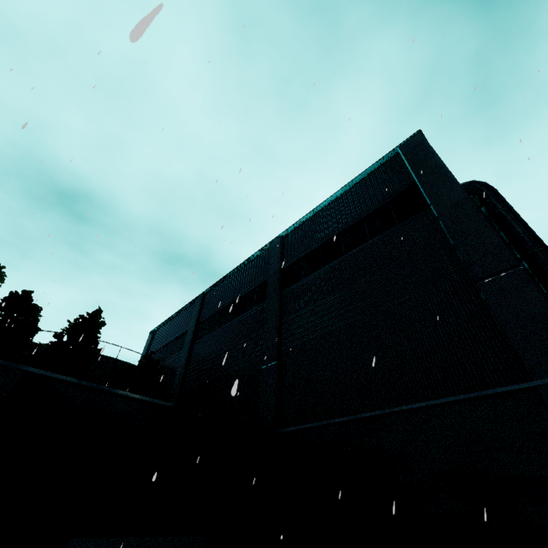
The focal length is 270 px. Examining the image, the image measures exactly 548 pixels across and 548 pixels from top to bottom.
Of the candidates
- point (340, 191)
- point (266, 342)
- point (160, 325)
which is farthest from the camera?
point (160, 325)

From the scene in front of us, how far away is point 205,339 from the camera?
1675 centimetres

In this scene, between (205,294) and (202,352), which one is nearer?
(202,352)

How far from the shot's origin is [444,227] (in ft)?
27.1

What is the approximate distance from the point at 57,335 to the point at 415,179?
19226 millimetres

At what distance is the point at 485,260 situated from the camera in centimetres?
696

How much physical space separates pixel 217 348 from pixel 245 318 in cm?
248

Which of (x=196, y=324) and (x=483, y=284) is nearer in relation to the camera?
(x=483, y=284)

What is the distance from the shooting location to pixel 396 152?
1193 cm

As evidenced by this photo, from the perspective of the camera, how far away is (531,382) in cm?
524

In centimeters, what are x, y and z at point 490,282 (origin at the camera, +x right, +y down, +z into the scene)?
(523, 22, 663)

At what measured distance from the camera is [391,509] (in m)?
6.07

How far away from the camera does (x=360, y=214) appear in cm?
1173

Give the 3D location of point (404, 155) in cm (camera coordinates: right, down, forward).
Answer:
(533, -484, 1119)

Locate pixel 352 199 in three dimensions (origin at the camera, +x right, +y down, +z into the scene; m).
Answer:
(3.63, -3.43, 12.68)

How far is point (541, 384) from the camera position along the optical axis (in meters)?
5.15

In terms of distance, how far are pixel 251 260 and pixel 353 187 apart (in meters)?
7.49

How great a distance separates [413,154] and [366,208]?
2.61m

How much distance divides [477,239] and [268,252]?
1060 cm

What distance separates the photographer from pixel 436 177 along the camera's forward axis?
9.42 metres

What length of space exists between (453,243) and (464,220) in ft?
2.55

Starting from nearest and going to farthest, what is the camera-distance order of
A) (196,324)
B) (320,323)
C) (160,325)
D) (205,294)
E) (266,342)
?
1. (320,323)
2. (266,342)
3. (196,324)
4. (205,294)
5. (160,325)
